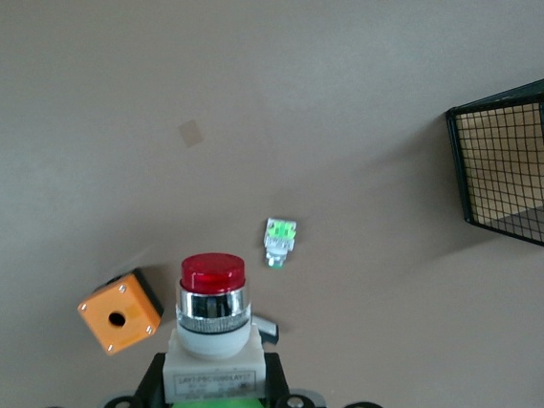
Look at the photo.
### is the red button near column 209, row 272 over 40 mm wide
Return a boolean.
false

